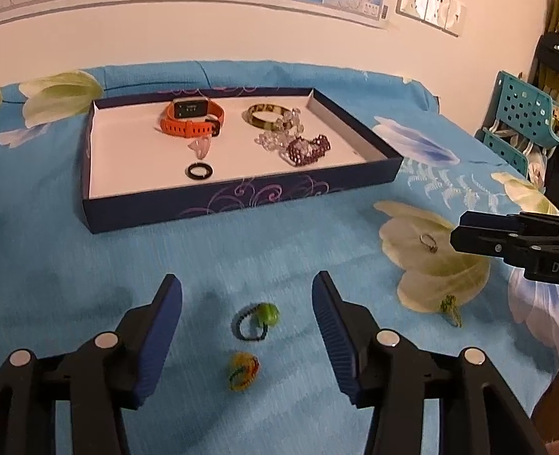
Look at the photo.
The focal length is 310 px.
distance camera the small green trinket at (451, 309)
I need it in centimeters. Roughly 20.4 cm
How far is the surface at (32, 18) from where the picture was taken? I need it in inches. Roughly 9.1 in
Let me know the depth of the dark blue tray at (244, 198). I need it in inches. Roughly 9.3 in
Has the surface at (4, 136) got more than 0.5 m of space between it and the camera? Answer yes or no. No
